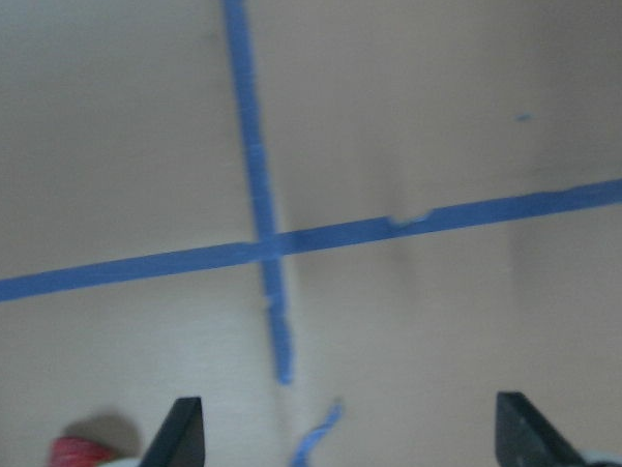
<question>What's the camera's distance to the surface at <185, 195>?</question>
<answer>Somewhere near 21.0 cm.</answer>
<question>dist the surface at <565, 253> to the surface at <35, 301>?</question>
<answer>Straight line: 23.6 cm.</answer>
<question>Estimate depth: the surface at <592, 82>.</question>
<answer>About 19.3 cm from the camera.</answer>
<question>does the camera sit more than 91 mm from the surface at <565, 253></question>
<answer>yes</answer>
